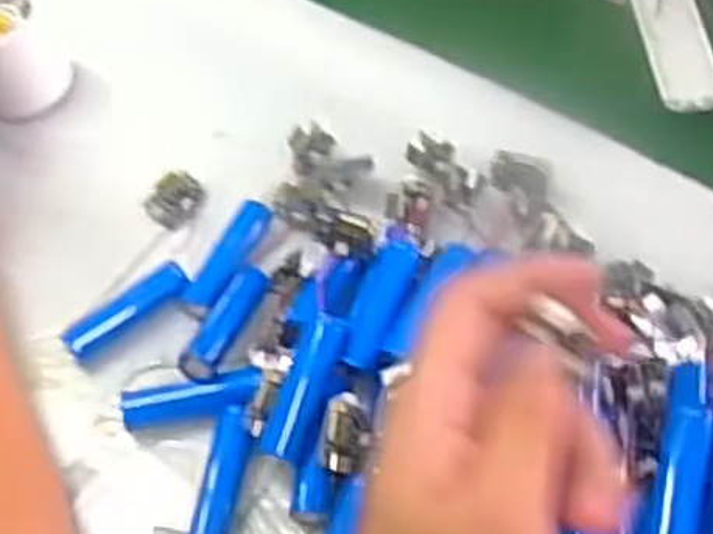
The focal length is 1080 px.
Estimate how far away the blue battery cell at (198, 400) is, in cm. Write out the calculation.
Edge pixels: (120, 414), (259, 386)
Real span ≈ 6.5 cm
Apparent span = √((259 - 120)² + (414 - 386)²) = 142 px
Distance from the camera = focal length · real span / apparent span = 1080 · 6.5 / 142 = 49.4 cm
